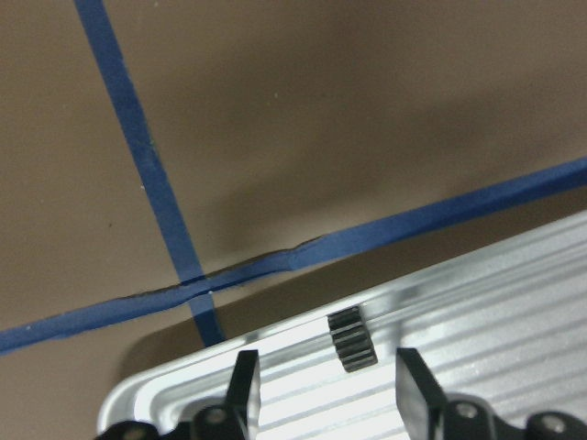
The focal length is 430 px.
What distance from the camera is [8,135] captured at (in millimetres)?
165

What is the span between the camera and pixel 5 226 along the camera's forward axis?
17.1 centimetres

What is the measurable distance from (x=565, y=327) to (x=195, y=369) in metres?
0.144

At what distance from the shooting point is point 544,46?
0.148 m

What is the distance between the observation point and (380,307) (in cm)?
16.4

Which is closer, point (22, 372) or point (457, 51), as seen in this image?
point (457, 51)

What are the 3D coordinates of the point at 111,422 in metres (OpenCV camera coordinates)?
(-0.076, 0.083, 0.175)

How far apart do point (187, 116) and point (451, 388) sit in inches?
5.77

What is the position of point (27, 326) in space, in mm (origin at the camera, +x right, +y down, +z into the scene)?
(-112, 45, 178)

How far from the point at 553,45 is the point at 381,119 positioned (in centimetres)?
6.4

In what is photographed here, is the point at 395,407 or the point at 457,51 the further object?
the point at 395,407

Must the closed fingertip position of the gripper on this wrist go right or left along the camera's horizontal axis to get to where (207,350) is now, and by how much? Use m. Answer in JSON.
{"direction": "left", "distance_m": 0.046}

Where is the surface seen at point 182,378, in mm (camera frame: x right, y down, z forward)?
(-46, 64, 172)

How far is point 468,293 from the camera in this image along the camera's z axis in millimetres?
161

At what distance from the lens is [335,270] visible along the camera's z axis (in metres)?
0.166

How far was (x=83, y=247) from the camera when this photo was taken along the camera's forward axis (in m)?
0.171

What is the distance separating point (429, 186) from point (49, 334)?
0.166 meters

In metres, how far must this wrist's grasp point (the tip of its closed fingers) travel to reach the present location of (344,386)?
0.016

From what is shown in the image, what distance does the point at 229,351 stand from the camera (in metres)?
0.170

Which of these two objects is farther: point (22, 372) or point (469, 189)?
point (22, 372)

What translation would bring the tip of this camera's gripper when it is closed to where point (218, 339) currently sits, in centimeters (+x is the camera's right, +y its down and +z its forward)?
(-4.3, -0.9, 1.4)

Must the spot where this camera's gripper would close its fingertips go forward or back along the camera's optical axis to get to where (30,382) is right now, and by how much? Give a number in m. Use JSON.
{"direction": "forward", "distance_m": 0.023}

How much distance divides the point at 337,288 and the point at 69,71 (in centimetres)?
13.1

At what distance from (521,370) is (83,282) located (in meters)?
0.177

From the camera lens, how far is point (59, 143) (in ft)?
0.539
